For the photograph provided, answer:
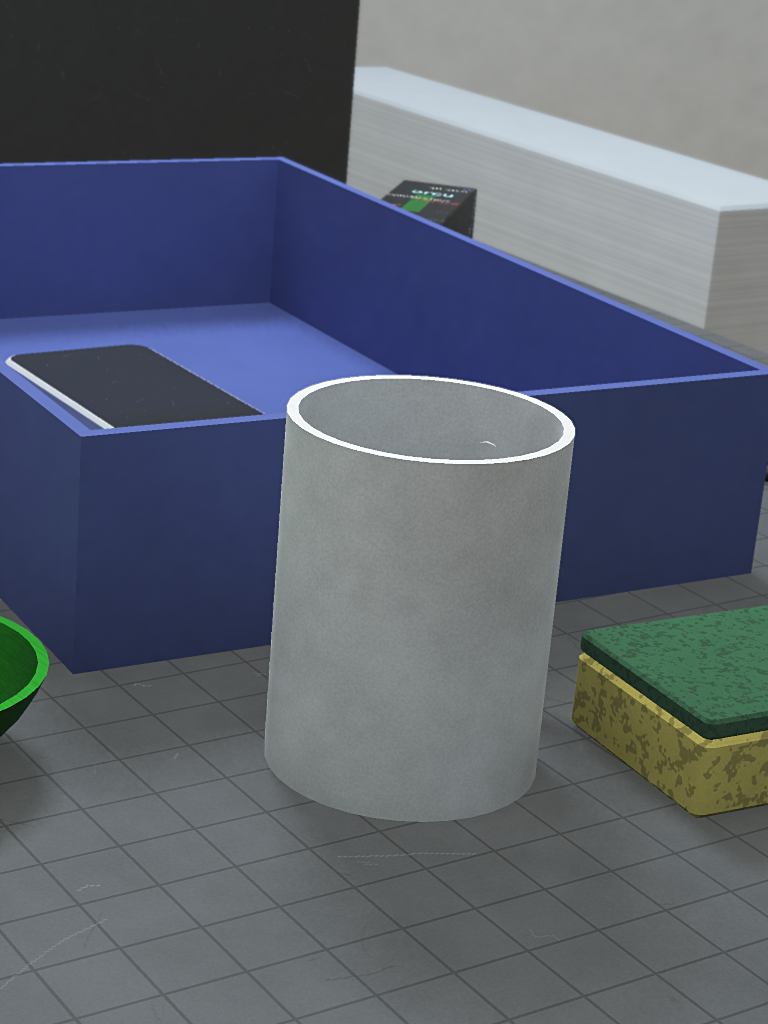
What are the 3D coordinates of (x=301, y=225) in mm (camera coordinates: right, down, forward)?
(-40, -138, 1027)

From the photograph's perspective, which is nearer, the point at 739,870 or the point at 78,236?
the point at 739,870

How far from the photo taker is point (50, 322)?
99.7 cm

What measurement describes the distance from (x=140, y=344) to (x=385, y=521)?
0.454 metres

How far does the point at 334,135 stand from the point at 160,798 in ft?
2.817

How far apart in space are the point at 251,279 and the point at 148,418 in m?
0.227

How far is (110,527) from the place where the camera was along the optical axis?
0.629 m

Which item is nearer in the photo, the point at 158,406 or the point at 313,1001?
the point at 313,1001

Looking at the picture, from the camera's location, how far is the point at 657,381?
71.8cm

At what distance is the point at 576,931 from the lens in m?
0.522

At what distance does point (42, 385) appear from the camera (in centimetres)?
87.8

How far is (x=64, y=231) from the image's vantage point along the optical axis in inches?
39.25

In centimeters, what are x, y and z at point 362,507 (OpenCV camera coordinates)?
(-0.5, -0.1, 54.3)

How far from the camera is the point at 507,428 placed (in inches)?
23.63

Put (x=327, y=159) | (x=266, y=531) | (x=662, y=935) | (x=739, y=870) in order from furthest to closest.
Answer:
(x=327, y=159), (x=266, y=531), (x=739, y=870), (x=662, y=935)

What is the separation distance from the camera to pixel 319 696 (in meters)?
0.565

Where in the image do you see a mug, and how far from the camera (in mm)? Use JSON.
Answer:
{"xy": [415, 594], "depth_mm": 546}
